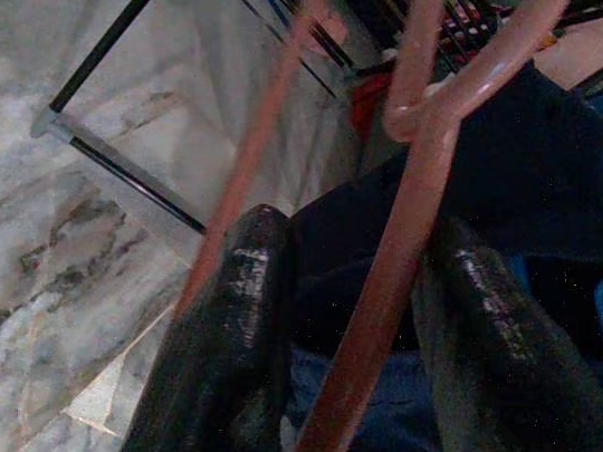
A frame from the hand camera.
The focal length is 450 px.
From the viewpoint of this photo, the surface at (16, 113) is 714 mm away.
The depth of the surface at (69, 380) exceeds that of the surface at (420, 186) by 603 mm.
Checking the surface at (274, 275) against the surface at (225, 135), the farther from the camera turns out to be the surface at (225, 135).
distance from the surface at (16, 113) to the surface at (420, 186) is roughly 806 mm
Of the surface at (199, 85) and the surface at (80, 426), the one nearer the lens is the surface at (80, 426).
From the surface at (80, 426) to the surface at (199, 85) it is 677 mm.
